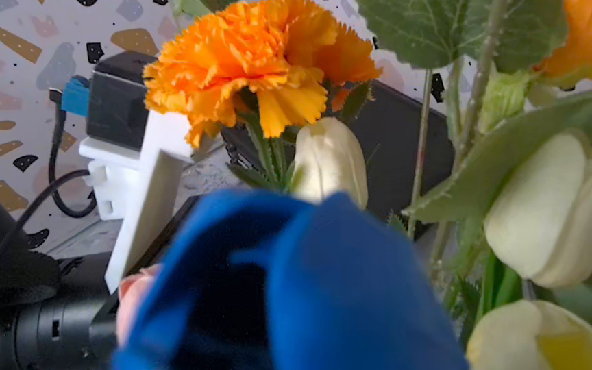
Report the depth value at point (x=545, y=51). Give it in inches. about 4.9 inches
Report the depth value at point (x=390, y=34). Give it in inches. about 5.1 inches
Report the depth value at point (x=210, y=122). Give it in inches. about 6.6 inches
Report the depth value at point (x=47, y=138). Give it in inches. about 25.9 inches
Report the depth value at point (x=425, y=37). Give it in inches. about 5.0 inches
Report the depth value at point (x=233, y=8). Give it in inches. about 6.7 inches
